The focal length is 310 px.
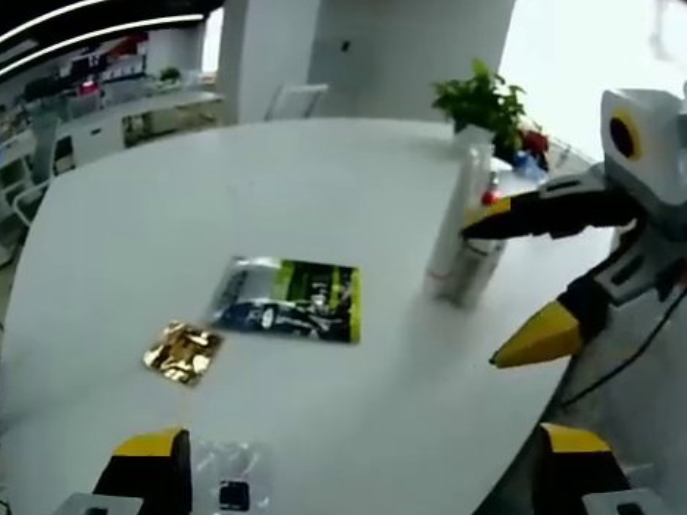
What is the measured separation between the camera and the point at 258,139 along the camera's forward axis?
34.61 inches

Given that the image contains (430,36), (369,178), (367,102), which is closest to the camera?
(369,178)

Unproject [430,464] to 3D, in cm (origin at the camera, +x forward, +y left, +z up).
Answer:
(19.5, -6.7, -15.8)

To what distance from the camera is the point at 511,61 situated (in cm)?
189.2

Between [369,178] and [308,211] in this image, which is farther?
[369,178]

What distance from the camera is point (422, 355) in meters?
0.288

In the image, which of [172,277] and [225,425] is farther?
[172,277]

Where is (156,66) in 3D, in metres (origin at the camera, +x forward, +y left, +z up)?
(3.418, 2.784, 2.983)

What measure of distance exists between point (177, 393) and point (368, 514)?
0.182 m

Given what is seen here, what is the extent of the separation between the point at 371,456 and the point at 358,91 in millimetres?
3341

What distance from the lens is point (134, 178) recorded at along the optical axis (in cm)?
58.7

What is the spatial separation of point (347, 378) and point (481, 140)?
103.6 cm

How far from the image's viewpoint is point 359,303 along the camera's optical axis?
1.109 ft

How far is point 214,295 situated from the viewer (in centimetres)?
32.1

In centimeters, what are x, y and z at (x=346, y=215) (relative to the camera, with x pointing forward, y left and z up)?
(50.6, -0.5, 6.9)

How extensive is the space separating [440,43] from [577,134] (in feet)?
4.598

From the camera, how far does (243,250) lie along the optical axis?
394mm

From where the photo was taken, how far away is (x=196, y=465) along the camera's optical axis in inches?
6.77

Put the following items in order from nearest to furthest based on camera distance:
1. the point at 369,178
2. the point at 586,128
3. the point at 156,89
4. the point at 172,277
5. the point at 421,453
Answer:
the point at 421,453 < the point at 172,277 < the point at 369,178 < the point at 586,128 < the point at 156,89

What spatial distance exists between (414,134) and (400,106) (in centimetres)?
181.8

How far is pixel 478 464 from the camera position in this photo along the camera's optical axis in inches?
7.67

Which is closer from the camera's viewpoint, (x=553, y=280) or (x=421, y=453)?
(x=421, y=453)

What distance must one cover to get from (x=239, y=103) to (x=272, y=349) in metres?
2.729
